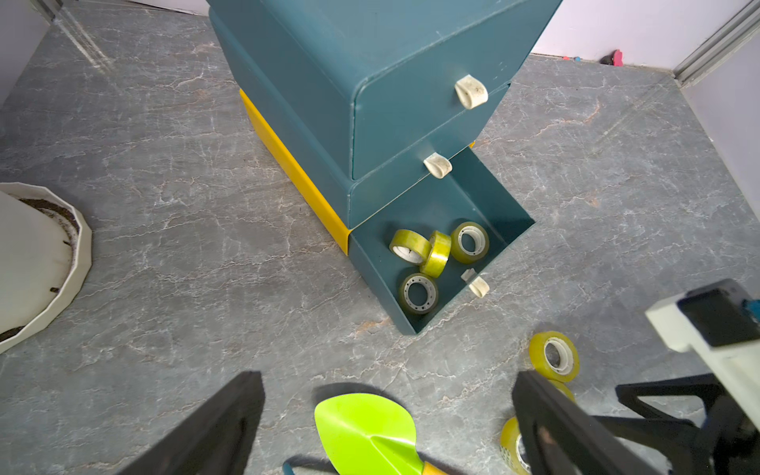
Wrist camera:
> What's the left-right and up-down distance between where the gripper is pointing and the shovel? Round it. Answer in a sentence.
For a straight-on approach to the shovel, shift the end effector 0.02 m left and 0.18 m down.
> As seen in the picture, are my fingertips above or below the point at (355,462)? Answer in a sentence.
In the picture, the fingertips are above the point at (355,462).
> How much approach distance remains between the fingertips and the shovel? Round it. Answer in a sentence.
The approach depth from the fingertips to the shovel is about 0.09 m.
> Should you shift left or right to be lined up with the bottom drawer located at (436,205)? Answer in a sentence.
The side of the gripper that the bottom drawer located at (436,205) is on is the right.
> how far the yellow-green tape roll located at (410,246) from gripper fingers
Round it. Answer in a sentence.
The Euclidean distance from the gripper fingertips to the yellow-green tape roll located at (410,246) is 0.20 m.
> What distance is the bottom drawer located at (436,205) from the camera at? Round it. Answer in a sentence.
From the lens, the bottom drawer located at (436,205) is about 0.36 m away.
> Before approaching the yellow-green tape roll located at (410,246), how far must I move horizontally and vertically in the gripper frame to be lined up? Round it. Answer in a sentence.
The alignment correction needed for the yellow-green tape roll located at (410,246) in the gripper frame is 0.03 m right and 0.05 m down.
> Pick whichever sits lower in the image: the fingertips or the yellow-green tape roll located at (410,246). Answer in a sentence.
In the image, the fingertips appear lower than the yellow-green tape roll located at (410,246).
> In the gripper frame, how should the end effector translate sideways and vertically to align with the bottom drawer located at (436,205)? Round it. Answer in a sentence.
Aligning the claw with the bottom drawer located at (436,205) in the gripper's frame takes 0.07 m right and 0.04 m down.
